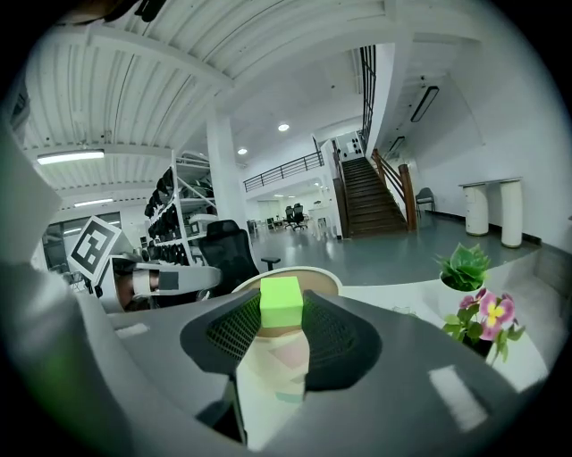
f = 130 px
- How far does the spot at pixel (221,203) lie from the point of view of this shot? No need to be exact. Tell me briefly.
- In this image, the depth of the spot at pixel (221,203) is roughly 56 in.
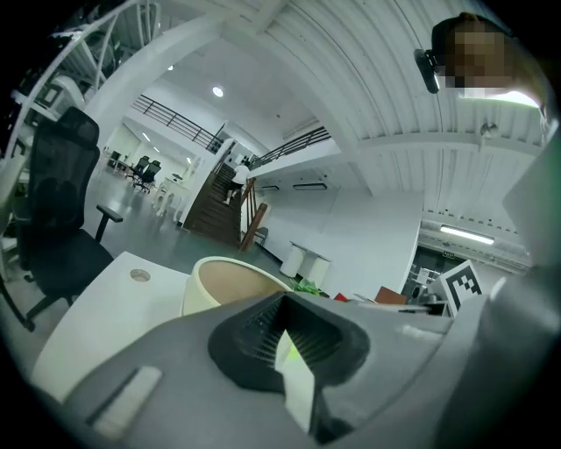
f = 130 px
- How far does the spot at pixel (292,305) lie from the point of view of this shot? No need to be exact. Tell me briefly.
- In this image, the depth of the spot at pixel (292,305) is roughly 4 in.
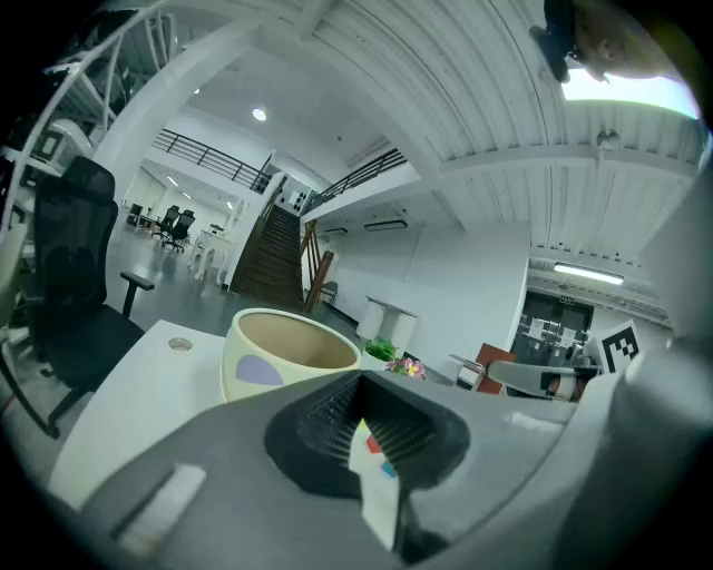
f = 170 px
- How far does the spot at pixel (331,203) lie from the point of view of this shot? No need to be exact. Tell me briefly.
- In this image, the depth of the spot at pixel (331,203) is roughly 147 in.
